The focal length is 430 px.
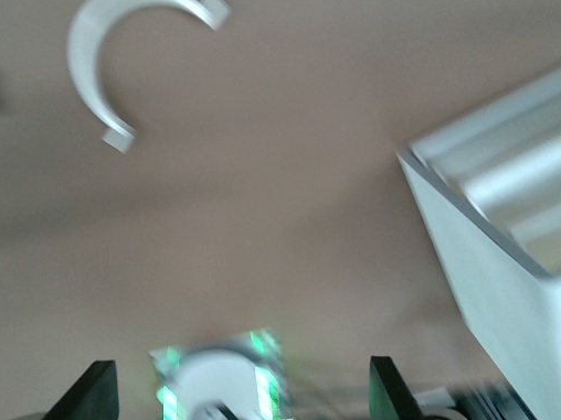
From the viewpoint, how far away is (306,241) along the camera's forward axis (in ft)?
1.969

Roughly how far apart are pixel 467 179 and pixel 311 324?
0.331m

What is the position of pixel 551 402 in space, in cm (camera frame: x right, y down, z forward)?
(28.5, 20.3, 45.4)

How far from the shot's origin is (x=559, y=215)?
14.59 inches

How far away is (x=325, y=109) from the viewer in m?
0.515

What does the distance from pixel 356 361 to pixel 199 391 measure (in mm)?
265

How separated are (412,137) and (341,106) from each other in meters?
0.106

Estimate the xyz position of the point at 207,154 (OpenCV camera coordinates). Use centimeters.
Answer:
(-8.9, -6.7, 51.8)

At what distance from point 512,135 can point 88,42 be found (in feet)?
1.529

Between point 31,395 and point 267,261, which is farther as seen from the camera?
point 31,395

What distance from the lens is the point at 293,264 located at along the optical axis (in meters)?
0.614

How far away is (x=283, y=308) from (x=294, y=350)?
0.297 ft

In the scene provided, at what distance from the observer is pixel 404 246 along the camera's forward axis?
0.629 meters

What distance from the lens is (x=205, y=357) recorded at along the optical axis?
661mm

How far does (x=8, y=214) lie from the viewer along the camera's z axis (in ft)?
1.687

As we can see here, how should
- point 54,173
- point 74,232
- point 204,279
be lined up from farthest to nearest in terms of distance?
point 204,279, point 74,232, point 54,173

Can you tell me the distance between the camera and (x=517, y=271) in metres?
0.362

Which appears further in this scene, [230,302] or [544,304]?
[230,302]

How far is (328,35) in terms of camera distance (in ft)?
1.561

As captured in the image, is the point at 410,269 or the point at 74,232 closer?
the point at 74,232

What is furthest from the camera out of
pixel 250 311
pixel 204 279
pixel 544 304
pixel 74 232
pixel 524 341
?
pixel 250 311

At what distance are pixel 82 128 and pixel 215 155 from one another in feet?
0.508

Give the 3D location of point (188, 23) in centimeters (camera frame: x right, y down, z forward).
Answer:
(-9.8, -19.7, 44.7)
